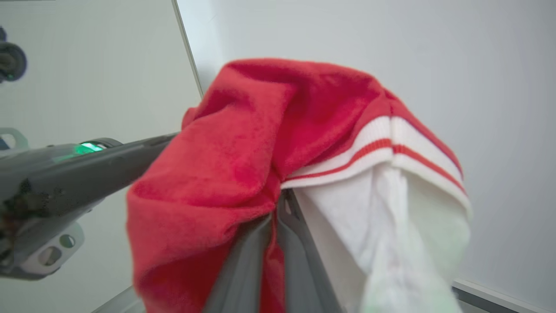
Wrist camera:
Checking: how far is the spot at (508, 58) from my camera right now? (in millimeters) around 308 mm
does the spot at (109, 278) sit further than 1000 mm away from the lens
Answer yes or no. no
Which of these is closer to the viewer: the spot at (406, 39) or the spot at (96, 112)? the spot at (406, 39)
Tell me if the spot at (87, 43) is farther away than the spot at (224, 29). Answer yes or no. no
